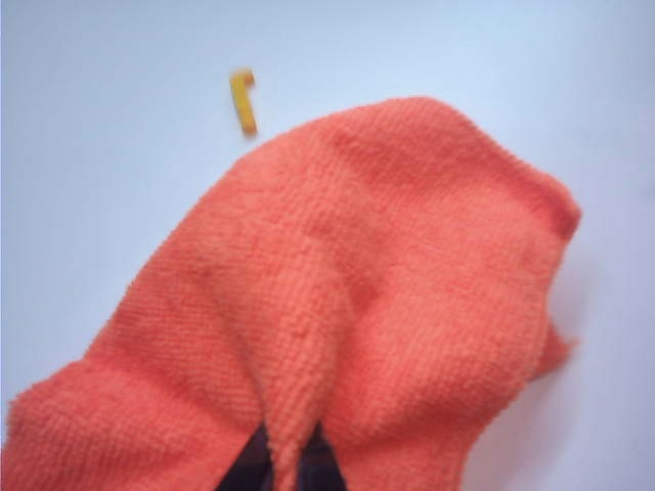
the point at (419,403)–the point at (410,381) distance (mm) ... 5
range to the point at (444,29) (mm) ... 252
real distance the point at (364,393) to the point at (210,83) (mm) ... 196
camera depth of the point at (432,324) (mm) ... 115
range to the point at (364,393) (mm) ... 106
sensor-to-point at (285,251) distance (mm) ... 103
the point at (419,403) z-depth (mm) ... 106
